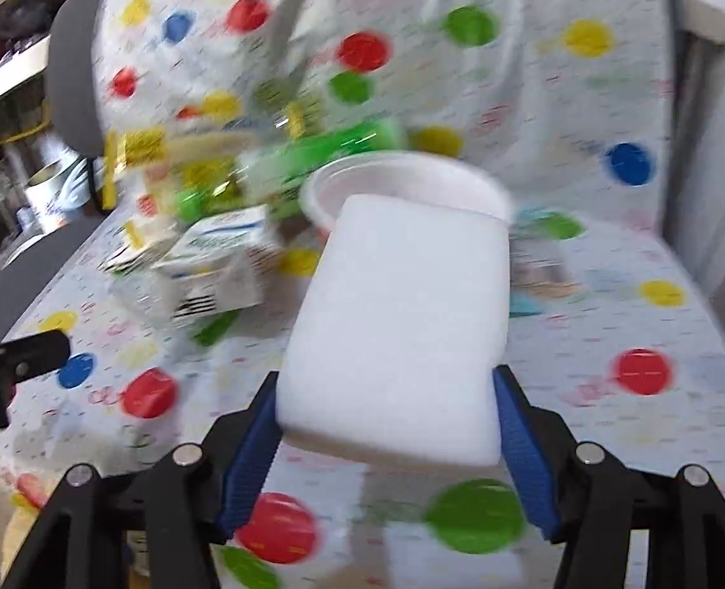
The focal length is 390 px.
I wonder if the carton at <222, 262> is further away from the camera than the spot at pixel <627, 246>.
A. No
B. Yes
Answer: A. No
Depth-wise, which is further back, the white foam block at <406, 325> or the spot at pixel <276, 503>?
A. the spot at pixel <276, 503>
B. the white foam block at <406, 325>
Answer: A. the spot at pixel <276, 503>
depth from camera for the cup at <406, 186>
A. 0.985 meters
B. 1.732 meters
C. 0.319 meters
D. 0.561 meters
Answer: C. 0.319 meters
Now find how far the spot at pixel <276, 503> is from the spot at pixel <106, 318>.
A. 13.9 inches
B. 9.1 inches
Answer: B. 9.1 inches
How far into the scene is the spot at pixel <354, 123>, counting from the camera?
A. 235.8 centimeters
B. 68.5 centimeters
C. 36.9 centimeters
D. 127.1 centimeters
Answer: C. 36.9 centimeters
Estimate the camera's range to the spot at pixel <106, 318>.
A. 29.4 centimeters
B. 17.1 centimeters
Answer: A. 29.4 centimeters
